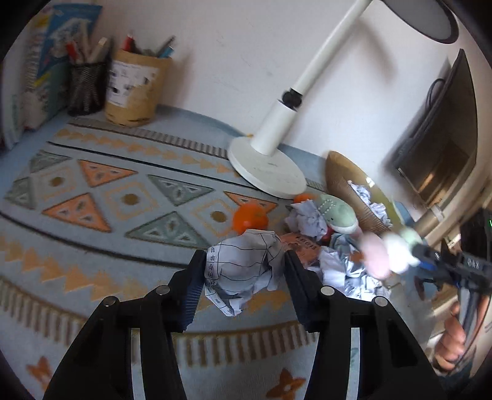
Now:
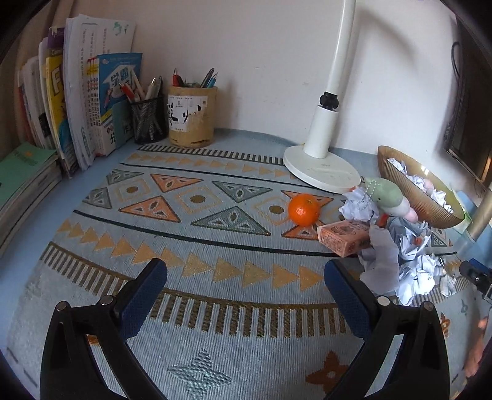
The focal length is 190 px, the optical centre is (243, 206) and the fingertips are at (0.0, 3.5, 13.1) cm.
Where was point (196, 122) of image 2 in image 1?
[139, 98]
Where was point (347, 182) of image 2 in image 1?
[293, 186]
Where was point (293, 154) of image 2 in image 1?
[240, 148]
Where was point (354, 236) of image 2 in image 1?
[303, 256]
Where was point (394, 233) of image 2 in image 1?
[340, 251]
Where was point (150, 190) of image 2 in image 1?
[77, 184]
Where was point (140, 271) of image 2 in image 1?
[75, 303]
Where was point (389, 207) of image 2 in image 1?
[339, 226]
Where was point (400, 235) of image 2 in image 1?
[346, 254]
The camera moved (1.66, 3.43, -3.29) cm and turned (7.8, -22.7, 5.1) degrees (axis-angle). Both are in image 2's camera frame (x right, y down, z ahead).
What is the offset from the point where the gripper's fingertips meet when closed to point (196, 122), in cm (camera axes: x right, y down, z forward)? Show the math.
Match in image 1: (139, 98)
Lens distortion: too large to triangulate
Depth by eye: about 30.9 cm
Right of the camera: about -8.5 cm
Down from the camera: about -14.9 cm
From the fingertips = (right, down, depth) - fingertips = (-8.5, -14.9, 30.9) - (0.0, 3.5, 13.1) = (-8.5, -18.4, 17.8) cm
Would the fingertips close on that exact spot? no
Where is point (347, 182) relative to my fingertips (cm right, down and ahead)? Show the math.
Match in image 1: (293, 186)
Lens distortion: too large to triangulate
Depth by eye: about 28.5 cm
Right of the camera: about 17.6 cm
Down from the camera: about -4.0 cm
From the fingertips = (right, down, depth) - fingertips = (17.6, -4.0, 28.5) - (0.0, 3.5, 13.1) = (17.6, -7.5, 15.4) cm
Would the fingertips close on that exact spot? no
